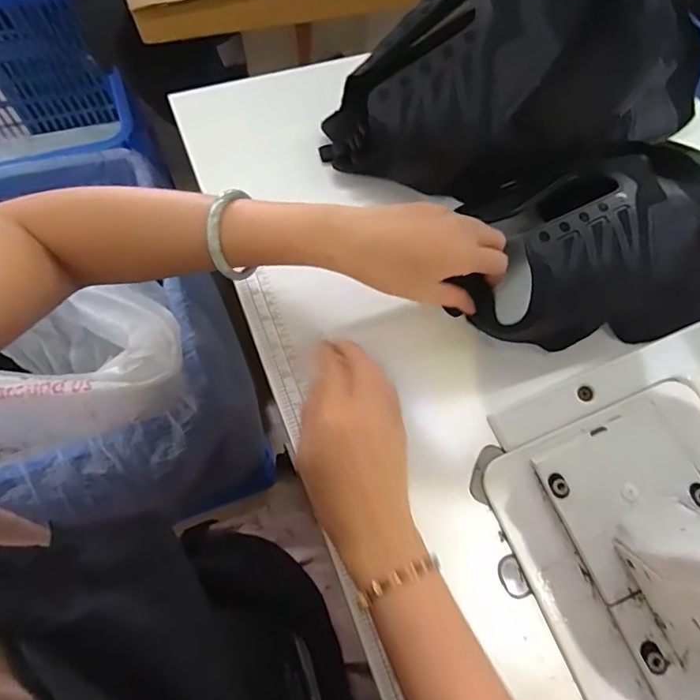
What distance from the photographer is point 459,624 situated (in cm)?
27.7

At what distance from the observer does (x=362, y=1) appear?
1.971ft

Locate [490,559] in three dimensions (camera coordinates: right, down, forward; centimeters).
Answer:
(9.7, 14.3, 33.8)

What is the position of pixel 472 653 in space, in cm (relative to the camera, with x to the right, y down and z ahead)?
(6.8, 16.5, 27.1)

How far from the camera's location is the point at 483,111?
37.1cm

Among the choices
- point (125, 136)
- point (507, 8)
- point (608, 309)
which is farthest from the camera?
point (125, 136)

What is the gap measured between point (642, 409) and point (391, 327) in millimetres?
199

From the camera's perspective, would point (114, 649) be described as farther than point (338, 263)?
No

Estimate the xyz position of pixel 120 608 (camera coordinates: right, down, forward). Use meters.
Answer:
(-0.108, 0.123, 0.249)

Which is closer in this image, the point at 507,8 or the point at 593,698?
the point at 593,698

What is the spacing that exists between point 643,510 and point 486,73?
1.085 ft

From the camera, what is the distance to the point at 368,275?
1.083 feet

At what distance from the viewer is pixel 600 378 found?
376mm

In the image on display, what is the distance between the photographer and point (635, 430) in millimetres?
349

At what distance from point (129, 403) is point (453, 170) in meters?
0.400

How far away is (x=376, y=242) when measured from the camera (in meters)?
0.317

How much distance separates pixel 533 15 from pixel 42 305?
0.389 meters

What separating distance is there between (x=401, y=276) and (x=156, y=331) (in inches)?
11.04

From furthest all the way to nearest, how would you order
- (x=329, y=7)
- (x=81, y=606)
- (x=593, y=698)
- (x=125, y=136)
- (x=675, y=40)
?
(x=125, y=136) > (x=329, y=7) > (x=675, y=40) > (x=593, y=698) > (x=81, y=606)

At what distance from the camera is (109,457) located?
532mm

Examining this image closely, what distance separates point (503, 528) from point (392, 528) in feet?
0.329

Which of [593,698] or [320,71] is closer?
[593,698]

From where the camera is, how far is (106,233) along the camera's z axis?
35.0 centimetres
